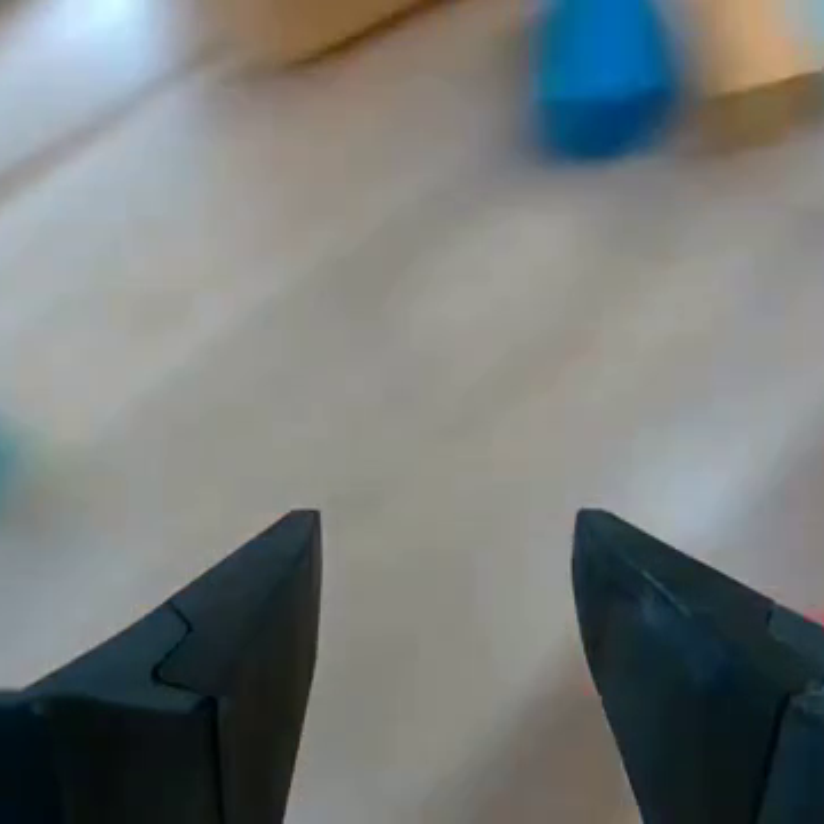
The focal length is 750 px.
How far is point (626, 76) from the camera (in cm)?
21.2
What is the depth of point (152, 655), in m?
0.064
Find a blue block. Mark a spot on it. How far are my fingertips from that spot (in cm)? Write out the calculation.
Where the fingertips would meet: pixel (455, 548), depth ≈ 11.0 cm
Blue block: pixel (603, 56), depth ≈ 21.5 cm
Forward = object depth - fingertip depth = 21.5 - 11.0 = 10.5 cm
Right of the fingertips ≈ 5.3 cm
Down from the fingertips ≈ -12.5 cm
Distance = √(forward² + right² + down²) = √(10.5² + 5.3² + (-12.5)²) = 17.2 cm
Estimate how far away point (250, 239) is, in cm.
23.9
